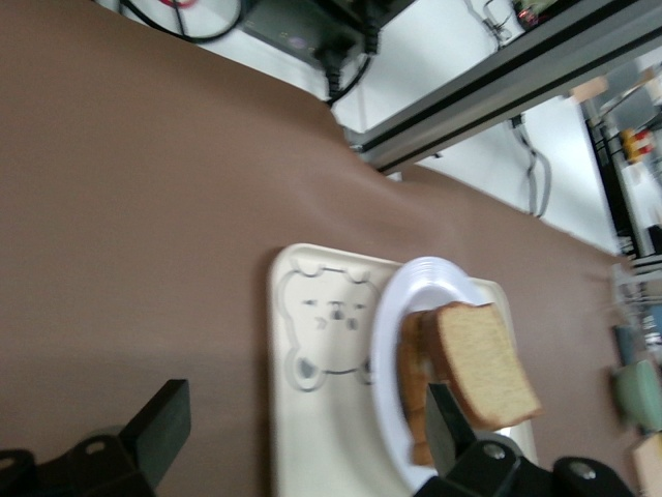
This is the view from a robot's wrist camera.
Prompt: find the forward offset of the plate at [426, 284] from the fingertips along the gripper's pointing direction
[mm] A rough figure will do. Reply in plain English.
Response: Along the tool axis, the plate at [426, 284] sits beyond the tool tip by 228 mm.

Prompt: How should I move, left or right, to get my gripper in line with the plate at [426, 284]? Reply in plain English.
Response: With respect to the fingers, the plate at [426, 284] is located on the right.

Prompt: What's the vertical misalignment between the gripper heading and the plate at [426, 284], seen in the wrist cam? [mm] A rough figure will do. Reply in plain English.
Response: To line the gripper up with the plate at [426, 284] in its own frame, it must move 12 mm up.

